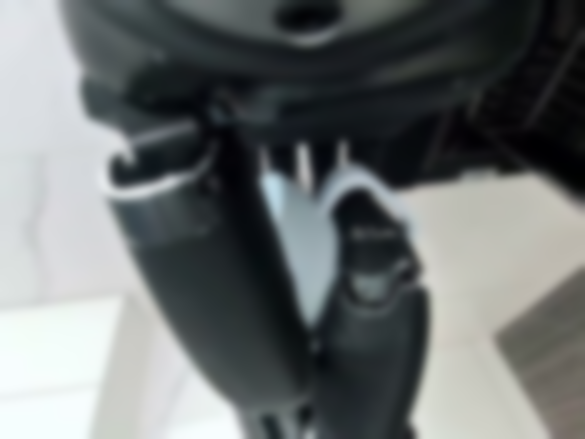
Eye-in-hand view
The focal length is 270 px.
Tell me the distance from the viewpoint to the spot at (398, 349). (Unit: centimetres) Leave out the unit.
11.2
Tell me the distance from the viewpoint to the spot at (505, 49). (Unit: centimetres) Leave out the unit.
5.1
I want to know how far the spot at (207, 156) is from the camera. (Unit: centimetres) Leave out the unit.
6.0
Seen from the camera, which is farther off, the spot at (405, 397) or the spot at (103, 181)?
spot at (405, 397)
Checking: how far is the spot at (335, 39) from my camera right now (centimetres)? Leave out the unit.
4.7
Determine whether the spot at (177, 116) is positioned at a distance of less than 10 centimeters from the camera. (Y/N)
Y.
